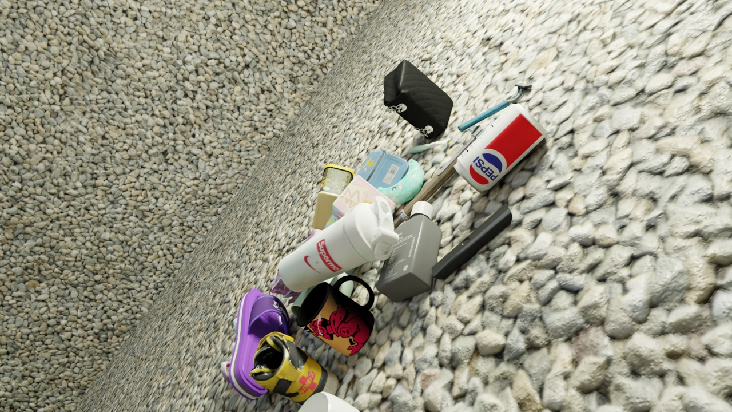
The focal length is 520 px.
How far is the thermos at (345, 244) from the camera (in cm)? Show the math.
Edges: (277, 267), (393, 223)
Real span across the line of sight ≈ 20.7 cm
Span in the image = √((393 - 277)² + (267 - 223)²) = 124 px
Distance = focal length × real span / span in the image = 520 × 20.7 / 124 = 86.8 cm
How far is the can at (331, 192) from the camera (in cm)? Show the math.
Edges: (337, 165), (321, 229)
Real span across the line of sight ≈ 15.6 cm
Span in the image = √((337 - 321)² + (229 - 165)²) = 66 px
Distance = focal length × real span / span in the image = 520 × 15.6 / 66 = 122.9 cm
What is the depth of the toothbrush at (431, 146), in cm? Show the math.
Edges: (407, 151), (450, 141)
Real span across the line of sight ≈ 9.2 cm
Span in the image = √((450 - 407)² + (151 - 141)²) = 44 px
Distance = focal length × real span / span in the image = 520 × 9.2 / 44 = 108.7 cm
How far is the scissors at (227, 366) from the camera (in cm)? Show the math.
Edges: (236, 318), (252, 400)
Real span across the line of sight ≈ 16.7 cm
Span in the image = √((252 - 236)² + (400 - 318)²) = 84 px
Distance = focal length × real span / span in the image = 520 × 16.7 / 84 = 103.4 cm
